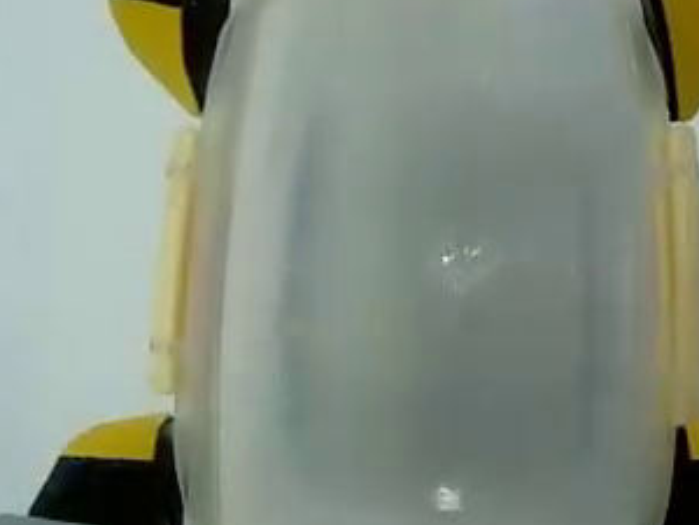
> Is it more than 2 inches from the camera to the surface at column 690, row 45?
Yes.
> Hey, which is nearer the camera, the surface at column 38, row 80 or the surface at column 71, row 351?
The surface at column 71, row 351 sits closer.
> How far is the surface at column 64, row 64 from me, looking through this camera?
I'd estimate 9.4 inches.
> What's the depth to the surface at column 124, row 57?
It's about 8.8 inches away.
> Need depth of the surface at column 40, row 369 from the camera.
It's about 8.4 inches away.
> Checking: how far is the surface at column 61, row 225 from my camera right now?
8.6 inches or so.
